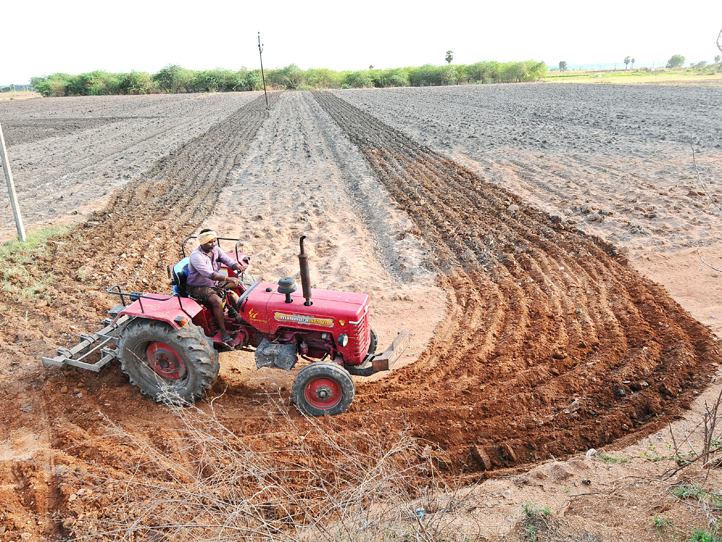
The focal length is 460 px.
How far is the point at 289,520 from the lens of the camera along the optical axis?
143 inches

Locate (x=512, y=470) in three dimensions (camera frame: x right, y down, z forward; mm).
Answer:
(1329, 1744, 4047)

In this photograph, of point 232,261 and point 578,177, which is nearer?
point 232,261

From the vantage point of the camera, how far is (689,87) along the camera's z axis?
35188mm

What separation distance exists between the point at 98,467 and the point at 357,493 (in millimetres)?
2556

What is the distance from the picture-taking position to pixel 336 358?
194 inches

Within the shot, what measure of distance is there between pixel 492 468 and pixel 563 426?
896 millimetres

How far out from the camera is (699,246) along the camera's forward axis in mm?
7973

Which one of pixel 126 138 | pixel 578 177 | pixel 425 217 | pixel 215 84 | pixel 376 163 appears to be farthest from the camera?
pixel 215 84

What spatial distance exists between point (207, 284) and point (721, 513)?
188 inches

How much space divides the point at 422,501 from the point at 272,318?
2418 millimetres

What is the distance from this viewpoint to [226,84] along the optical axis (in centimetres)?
5581

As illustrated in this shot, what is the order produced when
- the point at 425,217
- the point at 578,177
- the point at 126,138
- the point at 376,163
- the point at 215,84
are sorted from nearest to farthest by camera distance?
the point at 425,217 < the point at 578,177 < the point at 376,163 < the point at 126,138 < the point at 215,84

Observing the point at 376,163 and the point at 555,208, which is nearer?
the point at 555,208

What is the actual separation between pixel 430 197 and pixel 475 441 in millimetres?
7768

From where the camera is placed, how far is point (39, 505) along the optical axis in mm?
3711

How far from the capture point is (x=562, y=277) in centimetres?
748

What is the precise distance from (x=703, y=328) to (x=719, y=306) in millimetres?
849

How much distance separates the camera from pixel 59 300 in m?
6.99

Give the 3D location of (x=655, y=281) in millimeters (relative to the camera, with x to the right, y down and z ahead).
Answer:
(4594, 164, 7219)

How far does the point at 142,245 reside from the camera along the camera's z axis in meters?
8.93

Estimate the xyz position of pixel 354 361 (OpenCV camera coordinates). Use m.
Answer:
(-0.07, 0.96, 4.89)
